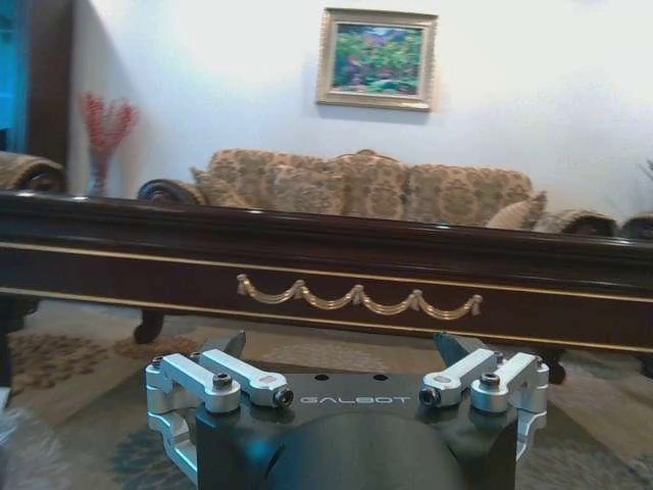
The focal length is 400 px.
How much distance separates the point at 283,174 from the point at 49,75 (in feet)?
5.869

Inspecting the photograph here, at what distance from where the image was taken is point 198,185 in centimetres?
211.0

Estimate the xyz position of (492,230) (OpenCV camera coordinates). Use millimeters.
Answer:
(308, -32, 719)

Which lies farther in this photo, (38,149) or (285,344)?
(38,149)

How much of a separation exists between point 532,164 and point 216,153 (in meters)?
2.135

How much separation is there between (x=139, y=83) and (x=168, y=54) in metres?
0.299

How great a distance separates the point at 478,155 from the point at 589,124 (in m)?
0.771

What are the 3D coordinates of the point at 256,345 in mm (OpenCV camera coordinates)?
(-259, 391, 1601)

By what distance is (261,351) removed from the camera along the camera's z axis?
1.536 metres

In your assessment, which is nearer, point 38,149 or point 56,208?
point 56,208

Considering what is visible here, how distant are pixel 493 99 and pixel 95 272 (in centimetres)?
275.5

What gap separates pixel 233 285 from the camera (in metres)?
0.769

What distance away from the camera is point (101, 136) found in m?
2.747

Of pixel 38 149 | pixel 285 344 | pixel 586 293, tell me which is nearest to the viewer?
pixel 586 293

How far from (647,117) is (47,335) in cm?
364.1

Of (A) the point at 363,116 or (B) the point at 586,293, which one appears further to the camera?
(A) the point at 363,116

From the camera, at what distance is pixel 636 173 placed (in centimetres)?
268.4

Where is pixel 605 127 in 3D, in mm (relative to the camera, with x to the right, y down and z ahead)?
(1930, -821, 2684)

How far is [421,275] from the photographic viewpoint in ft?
2.440

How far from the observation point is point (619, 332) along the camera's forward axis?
72.9cm

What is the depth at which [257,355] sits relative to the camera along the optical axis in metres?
1.475

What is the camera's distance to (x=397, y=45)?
9.058ft

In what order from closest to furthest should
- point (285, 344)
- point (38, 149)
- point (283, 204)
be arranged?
point (285, 344), point (283, 204), point (38, 149)
